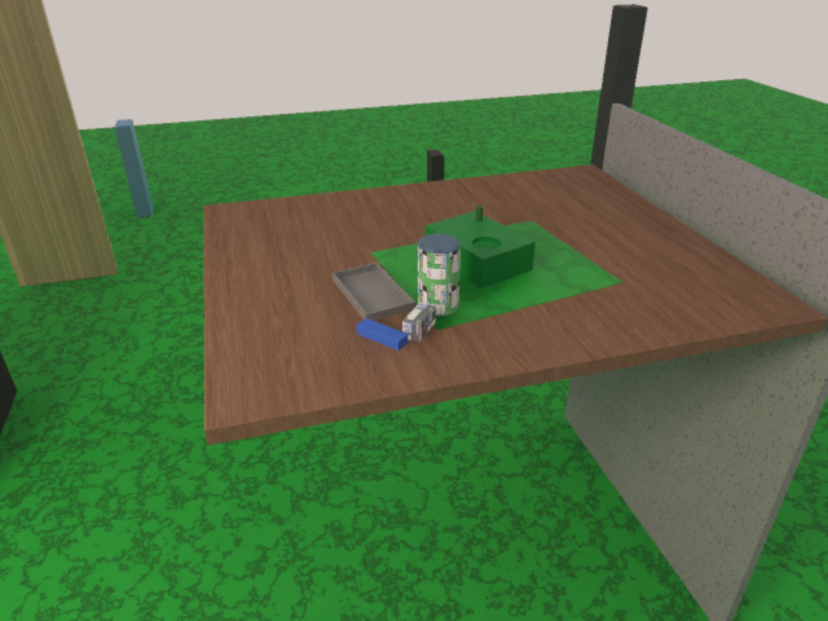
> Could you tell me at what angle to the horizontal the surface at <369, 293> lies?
Approximately 0°
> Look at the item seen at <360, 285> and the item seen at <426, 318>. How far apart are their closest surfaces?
Approximately 1.2in
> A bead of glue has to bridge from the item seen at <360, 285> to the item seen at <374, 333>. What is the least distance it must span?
Approximately 0.5in
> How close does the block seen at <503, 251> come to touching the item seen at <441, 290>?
Approximately 2.6in
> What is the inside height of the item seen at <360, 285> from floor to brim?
Approximately 0.5in
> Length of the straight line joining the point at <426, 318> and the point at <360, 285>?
Approximately 7.6in
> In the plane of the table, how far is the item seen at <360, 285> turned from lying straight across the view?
Approximately 64°
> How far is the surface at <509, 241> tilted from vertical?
Approximately 90°
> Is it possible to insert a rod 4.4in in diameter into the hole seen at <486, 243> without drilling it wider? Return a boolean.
False
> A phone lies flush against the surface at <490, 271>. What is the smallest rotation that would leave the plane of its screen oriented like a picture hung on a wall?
Approximately 0°
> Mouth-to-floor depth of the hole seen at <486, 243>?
Approximately 0.3in
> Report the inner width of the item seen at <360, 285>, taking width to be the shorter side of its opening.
Approximately 3.2in
